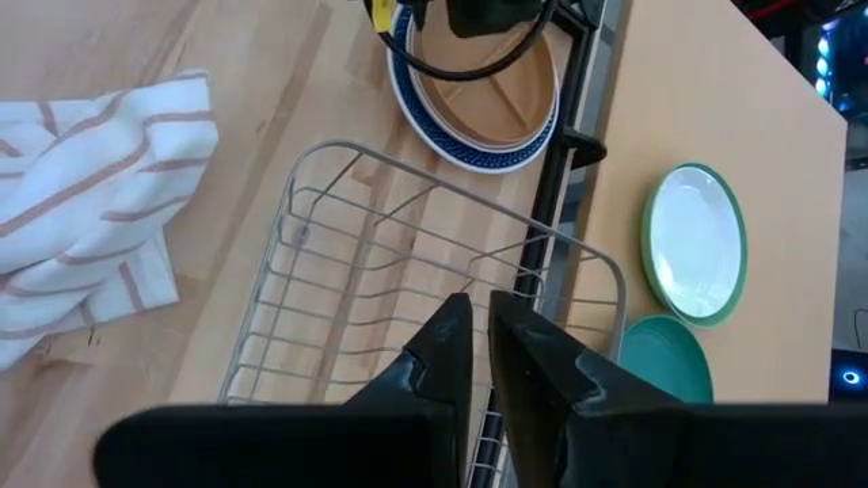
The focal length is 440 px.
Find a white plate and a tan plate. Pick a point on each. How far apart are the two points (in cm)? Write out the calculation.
White plate: at (695, 237), depth: about 69.1 cm
Tan plate: at (495, 107), depth: about 48.1 cm
Gap in the image plane: about 37.3 cm
Depth gap = 69.1 - 48.1 = 21.0 cm
Straight-line distance = sqrt(gap in the image plane^2 + depth gap^2) = sqrt(37.3^2 + 21.0^2) = 42.8 cm
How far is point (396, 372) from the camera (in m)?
0.07
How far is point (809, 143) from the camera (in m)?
0.93
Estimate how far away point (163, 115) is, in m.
0.28
